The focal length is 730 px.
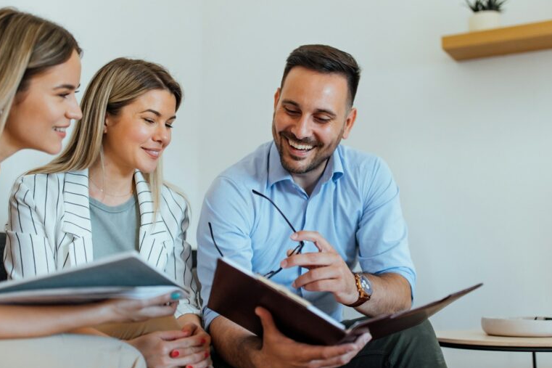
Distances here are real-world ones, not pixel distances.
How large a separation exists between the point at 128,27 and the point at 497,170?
1566 millimetres

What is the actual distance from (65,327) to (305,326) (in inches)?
15.7

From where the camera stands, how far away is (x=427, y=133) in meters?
2.91

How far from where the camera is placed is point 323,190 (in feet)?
6.34

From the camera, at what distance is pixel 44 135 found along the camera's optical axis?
1.35 metres

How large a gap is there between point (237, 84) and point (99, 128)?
4.92 feet

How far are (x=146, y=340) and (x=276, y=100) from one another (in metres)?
0.80

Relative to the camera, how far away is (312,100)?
74.0 inches

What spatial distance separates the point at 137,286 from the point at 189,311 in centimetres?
63

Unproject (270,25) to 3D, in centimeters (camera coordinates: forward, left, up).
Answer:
(330, 2, 72)

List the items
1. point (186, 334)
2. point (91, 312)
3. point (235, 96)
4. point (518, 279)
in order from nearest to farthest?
point (91, 312) < point (186, 334) < point (518, 279) < point (235, 96)

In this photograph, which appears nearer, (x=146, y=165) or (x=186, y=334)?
(x=186, y=334)

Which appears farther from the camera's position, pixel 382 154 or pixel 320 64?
pixel 382 154

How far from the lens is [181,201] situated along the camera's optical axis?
2021 millimetres

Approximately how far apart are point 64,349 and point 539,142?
6.82ft

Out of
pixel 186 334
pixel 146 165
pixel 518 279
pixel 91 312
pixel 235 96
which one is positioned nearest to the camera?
pixel 91 312

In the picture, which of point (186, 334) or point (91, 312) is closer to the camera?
point (91, 312)

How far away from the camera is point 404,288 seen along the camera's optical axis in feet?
5.93

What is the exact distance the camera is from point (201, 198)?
3.41 meters

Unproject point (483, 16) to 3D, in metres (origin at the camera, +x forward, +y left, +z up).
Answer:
(2.70, -0.77, 0.63)

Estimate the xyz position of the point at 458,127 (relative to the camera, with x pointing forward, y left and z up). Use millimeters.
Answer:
(2856, -714, 222)

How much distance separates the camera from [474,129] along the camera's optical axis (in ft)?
9.27

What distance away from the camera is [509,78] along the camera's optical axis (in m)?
2.77
